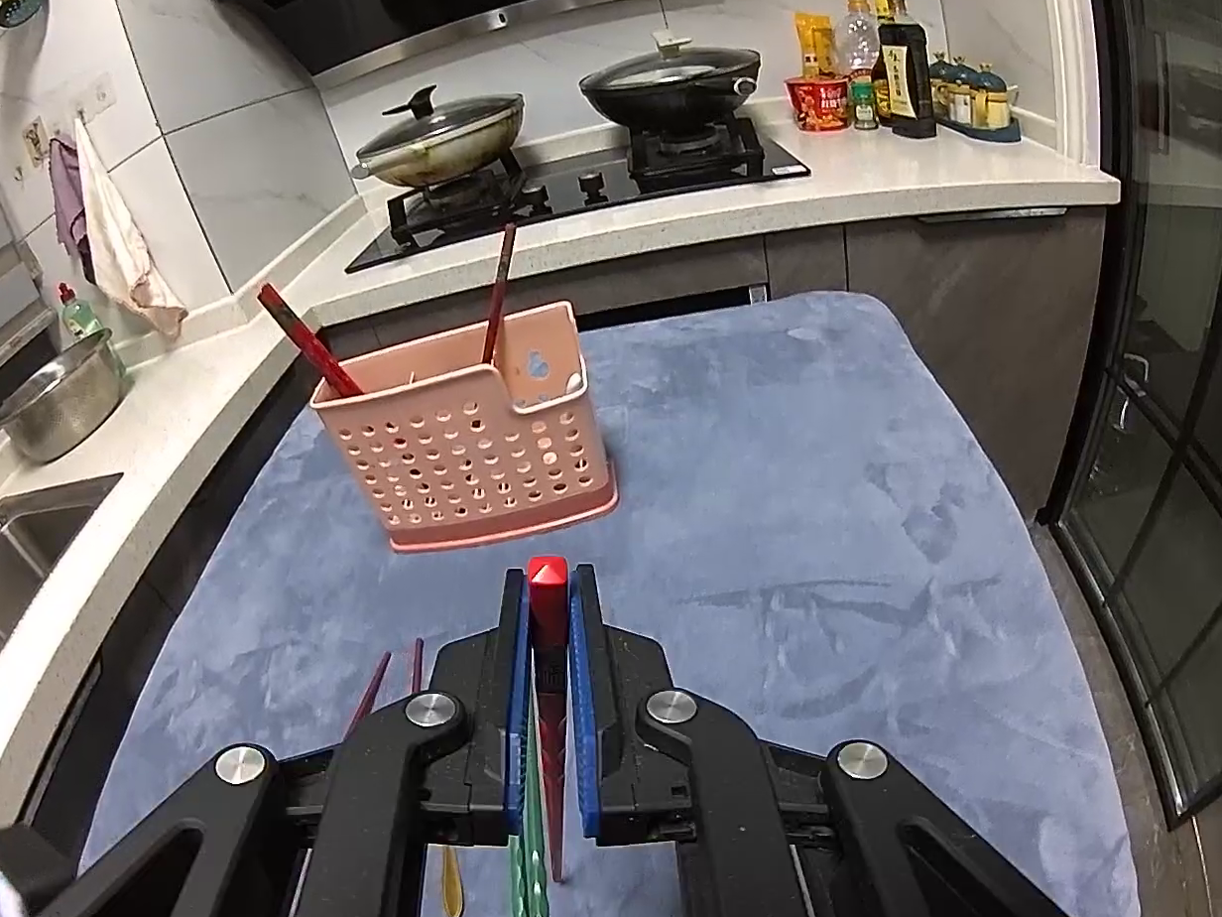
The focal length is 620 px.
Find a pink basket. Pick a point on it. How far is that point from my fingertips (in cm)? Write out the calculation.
Where the fingertips would meet: at (556, 608), depth ≈ 12.9 cm
Pink basket: at (461, 449), depth ≈ 41.6 cm
Ahead = object depth - fingertip depth = 41.6 - 12.9 = 28.7 cm
Right of the fingertips ≈ -6.2 cm
Down from the fingertips ≈ -2.9 cm
Straight-line distance = sqrt(ahead^2 + right^2 + down^2) = sqrt(28.7^2 + (-6.2)^2 + (-2.9)^2) = 29.5 cm
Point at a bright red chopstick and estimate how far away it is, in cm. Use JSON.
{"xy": [307, 341], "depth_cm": 42.1}
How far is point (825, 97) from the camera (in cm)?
96.1
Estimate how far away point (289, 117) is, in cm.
108.3
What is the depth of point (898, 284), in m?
0.785
